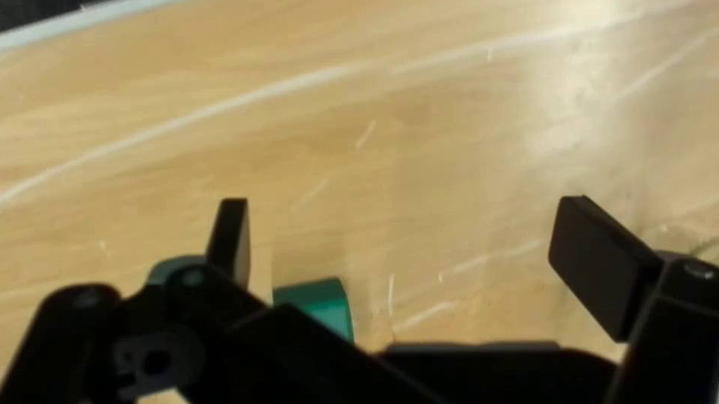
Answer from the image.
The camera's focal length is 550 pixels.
is the camera less than 150 millimetres away from pixel column 364, row 69
1. Yes 2. No
=> 2
How far is pixel column 347, row 290 from where the picture was taken?
1. 322 millimetres 2. 169 millimetres
=> 1
From this vantage point, how far off is pixel column 708, row 198?
1. 592 millimetres 2. 987 millimetres 3. 355 millimetres 4. 213 millimetres
=> 3
Report the depth value at pixel column 473, row 124.
1. 2975 millimetres 2. 1396 millimetres 3. 655 millimetres 4. 308 millimetres
=> 4
Tell me the distance from the viewpoint to pixel column 394, row 166.
1. 1252 millimetres 2. 305 millimetres 3. 151 millimetres 4. 618 millimetres
=> 2
how far away is pixel column 423, row 117 from the camera in this shot
1. 300 millimetres 2. 1198 millimetres 3. 600 millimetres 4. 150 millimetres
=> 1
Pixel column 131, row 247: less than 400 millimetres from camera?
1. Yes 2. No
=> 1
